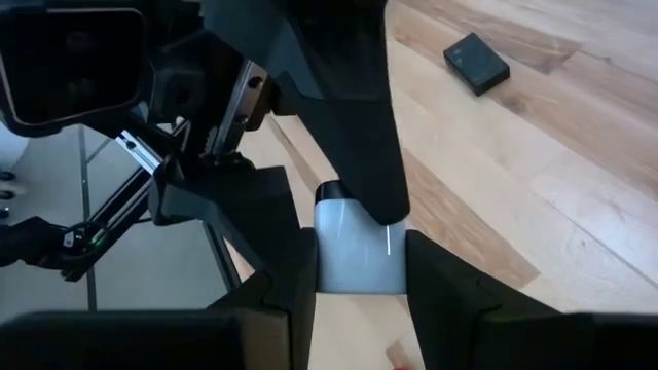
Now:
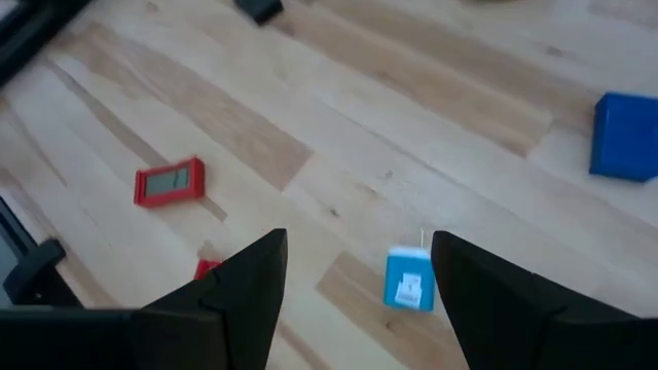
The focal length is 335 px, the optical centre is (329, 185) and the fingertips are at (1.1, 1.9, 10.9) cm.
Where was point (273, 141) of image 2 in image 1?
[485, 244]
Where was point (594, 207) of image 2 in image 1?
out of view
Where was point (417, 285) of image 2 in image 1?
out of view
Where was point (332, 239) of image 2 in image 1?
out of view
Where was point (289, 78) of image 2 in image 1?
[511, 166]
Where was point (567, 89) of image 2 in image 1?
out of view
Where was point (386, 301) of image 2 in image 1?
out of view
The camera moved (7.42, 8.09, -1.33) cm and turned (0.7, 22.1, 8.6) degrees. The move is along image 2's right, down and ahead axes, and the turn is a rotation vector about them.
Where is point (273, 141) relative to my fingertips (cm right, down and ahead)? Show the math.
Match in image 1: (485, 244)
Lens distortion: small
Without the rotation = (485, 244) rotated by (-0.7, -22.1, -8.6) degrees = (353, 230)
Disparity in y = 230 - 141 = 89 px
Pixels from centre = 230 - 185 = 45 px
Depth = (focal length · move down - pixels from centre · move ahead) / disparity = (335 · 8.09 - 45 · (-1.33)) / 89 = (2710.15 - (-59.85)) / 89 = 2770 / 89 = 31.1 cm
Right of the camera = (x - centre x) · depth / focal length = (273 - 329) · 31.1 / 335 = -5.2 cm
Down from the camera = (y - centre y) · depth / focal length = (141 - 185) · 31.1 / 335 = -4.1 cm
Offset = (right, down, depth) - fingertips = (-5.2, -4.1, 31.1) - (1.1, 1.9, 10.9) = (-6.3, -6.0, 20.2) cm
Would the fingertips close on that exact spot? no
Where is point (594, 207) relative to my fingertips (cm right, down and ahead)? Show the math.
Match in image 1: out of view, so can't triangulate
Depth by eye ≈ 23.7 cm
Right of the camera ≈ 19.0 cm
Down from the camera ≈ 1.5 cm
Offset = (right, down, depth) - fingertips = (19.0, 1.5, 23.7) - (1.1, 1.9, 10.9) = (17.9, -0.4, 12.8) cm
Would the fingertips close on that exact spot? no
